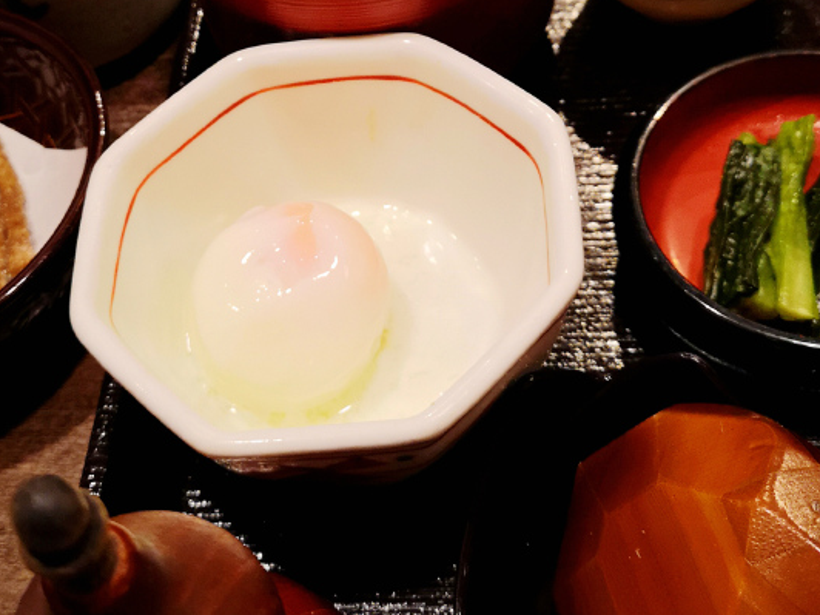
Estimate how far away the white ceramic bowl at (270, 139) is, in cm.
30.9
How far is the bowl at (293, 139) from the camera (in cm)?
30.9
